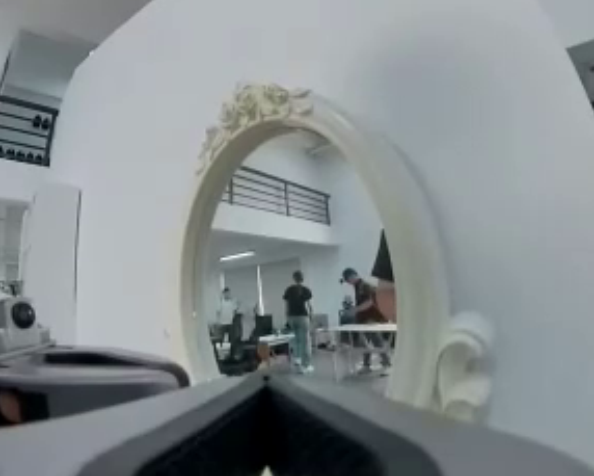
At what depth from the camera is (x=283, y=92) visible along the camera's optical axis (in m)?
0.477

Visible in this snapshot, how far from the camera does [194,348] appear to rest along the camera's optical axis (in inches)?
24.39

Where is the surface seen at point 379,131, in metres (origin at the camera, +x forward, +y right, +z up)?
(0.407, 0.112, 0.143)

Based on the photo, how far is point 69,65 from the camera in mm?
3651

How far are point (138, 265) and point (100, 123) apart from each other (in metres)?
1.064

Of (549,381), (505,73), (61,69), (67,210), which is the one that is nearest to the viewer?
(549,381)

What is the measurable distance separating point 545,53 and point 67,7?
569.7cm

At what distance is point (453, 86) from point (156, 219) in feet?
2.542

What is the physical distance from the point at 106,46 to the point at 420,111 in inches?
91.62

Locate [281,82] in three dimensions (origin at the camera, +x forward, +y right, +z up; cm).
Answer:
(53.9, -2.7, 28.6)

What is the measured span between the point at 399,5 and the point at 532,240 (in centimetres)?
38.7

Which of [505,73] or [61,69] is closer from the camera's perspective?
[505,73]

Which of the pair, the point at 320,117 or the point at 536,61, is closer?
the point at 536,61

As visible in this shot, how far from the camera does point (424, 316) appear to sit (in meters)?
0.316

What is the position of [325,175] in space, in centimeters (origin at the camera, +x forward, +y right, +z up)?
(47.5, 4.3, 9.5)

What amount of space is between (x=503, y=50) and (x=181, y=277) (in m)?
0.678

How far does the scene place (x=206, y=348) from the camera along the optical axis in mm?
631

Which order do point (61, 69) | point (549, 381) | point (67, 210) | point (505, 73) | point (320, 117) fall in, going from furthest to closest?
point (61, 69) → point (67, 210) → point (320, 117) → point (505, 73) → point (549, 381)

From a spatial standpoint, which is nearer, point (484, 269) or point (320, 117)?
point (484, 269)

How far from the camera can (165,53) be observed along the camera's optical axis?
0.961 m

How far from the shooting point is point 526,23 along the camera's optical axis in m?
0.305

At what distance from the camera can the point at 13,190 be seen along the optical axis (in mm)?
2606

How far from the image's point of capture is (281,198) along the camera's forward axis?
0.551 m
